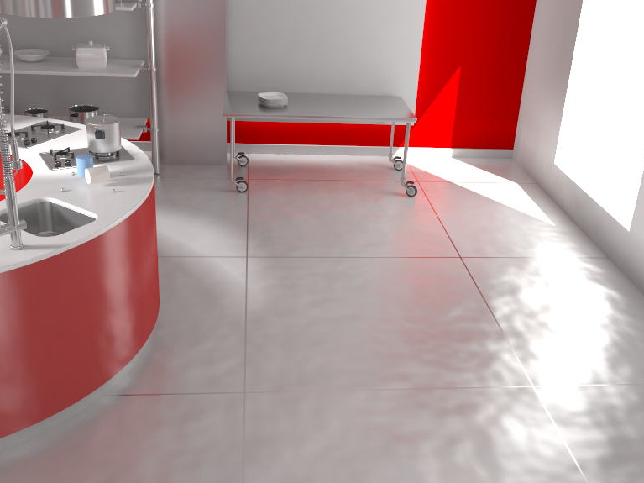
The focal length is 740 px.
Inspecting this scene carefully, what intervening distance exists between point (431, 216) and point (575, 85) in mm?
1633

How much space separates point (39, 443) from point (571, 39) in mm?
4881

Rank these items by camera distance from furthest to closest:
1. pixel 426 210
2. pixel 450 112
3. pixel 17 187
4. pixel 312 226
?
1. pixel 450 112
2. pixel 426 210
3. pixel 312 226
4. pixel 17 187

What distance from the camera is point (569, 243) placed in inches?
219

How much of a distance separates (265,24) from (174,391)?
364cm

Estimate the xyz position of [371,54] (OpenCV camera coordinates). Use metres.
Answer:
(0.44, -1.65, 6.48)

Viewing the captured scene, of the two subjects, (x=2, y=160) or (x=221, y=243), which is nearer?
(x=2, y=160)

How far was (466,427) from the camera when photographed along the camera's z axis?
359 centimetres

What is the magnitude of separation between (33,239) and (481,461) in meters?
2.19

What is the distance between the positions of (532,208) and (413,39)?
70.9 inches

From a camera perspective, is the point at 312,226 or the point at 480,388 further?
the point at 312,226

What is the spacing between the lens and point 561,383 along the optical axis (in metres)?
3.94

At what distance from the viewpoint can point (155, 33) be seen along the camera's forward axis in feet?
20.3

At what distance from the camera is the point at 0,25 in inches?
111

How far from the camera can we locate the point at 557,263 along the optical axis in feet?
17.2

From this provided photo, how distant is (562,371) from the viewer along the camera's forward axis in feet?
13.2

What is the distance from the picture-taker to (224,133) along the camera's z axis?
6.60 m

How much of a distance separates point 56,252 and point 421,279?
2.52 meters

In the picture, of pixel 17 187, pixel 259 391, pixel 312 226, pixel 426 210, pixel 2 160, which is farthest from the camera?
pixel 426 210

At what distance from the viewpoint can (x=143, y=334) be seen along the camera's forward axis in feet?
12.8

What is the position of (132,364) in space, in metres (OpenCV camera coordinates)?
(-0.98, 0.63, 3.92)

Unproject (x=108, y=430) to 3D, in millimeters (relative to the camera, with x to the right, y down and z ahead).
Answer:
(-970, 859, 3469)
